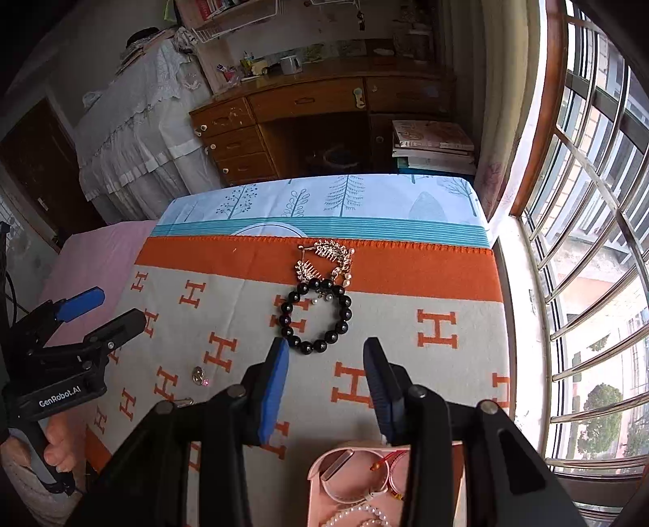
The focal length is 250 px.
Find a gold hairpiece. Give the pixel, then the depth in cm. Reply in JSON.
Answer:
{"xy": [329, 250], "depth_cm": 32.6}

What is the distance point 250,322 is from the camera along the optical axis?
30.1 cm

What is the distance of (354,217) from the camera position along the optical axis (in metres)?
0.359

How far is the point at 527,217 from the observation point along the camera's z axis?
2.140ft

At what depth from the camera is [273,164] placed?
1.126 meters

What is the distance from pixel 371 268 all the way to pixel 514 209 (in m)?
0.768

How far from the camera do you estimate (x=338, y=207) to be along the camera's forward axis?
1.232 feet

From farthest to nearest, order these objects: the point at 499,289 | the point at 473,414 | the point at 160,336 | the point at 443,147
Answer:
the point at 443,147
the point at 160,336
the point at 499,289
the point at 473,414

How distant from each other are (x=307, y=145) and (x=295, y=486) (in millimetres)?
1400

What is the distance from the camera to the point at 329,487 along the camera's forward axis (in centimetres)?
18.0

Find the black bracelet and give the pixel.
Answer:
(316, 318)

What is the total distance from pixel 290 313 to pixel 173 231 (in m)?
0.348

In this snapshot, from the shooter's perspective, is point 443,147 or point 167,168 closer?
point 443,147

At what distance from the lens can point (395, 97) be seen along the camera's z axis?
714mm

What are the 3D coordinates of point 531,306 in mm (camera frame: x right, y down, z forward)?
(612, 81, 543)

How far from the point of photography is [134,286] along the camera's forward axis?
1.289ft

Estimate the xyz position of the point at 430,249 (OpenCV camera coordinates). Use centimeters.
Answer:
(13.8, -3.9, 30.2)

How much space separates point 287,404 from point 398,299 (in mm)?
172

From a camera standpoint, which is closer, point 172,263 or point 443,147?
point 172,263
